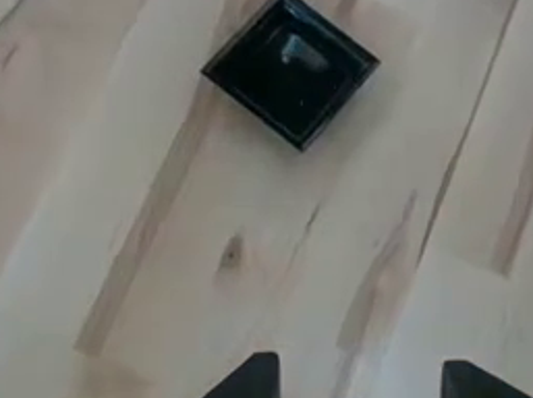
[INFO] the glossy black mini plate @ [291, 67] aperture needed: 0.062 meters
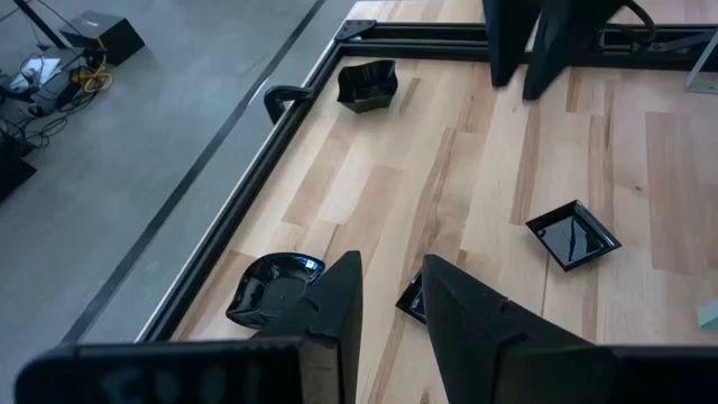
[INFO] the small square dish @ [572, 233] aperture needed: 0.059 meters
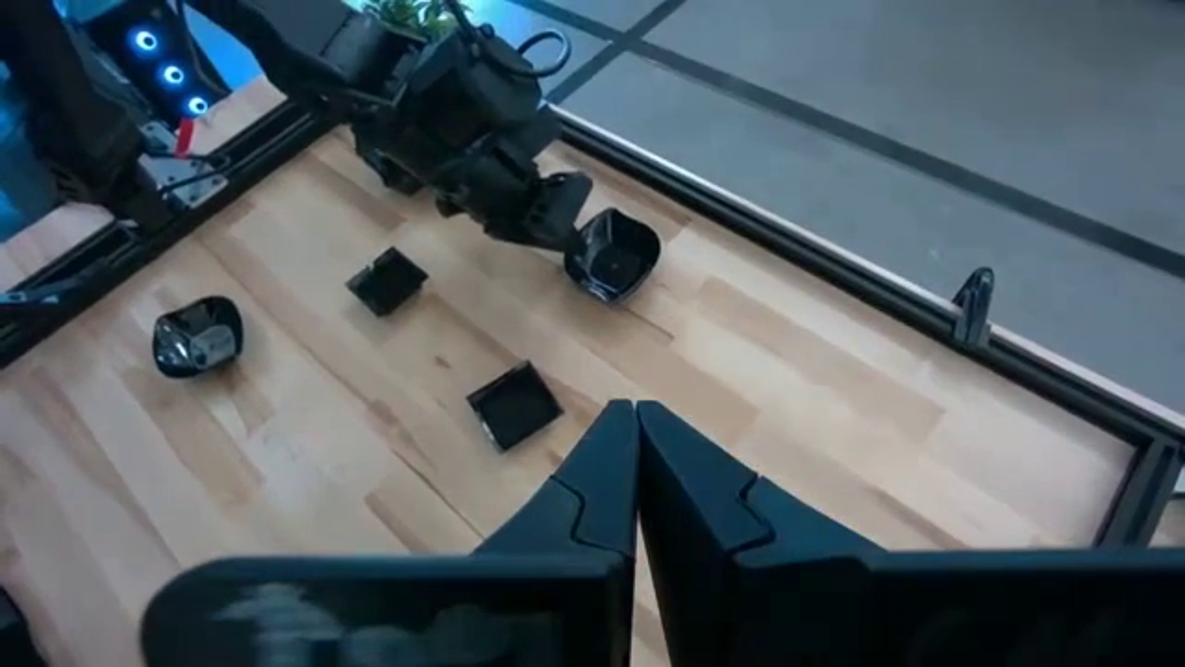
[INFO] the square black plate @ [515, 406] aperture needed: 0.060 meters
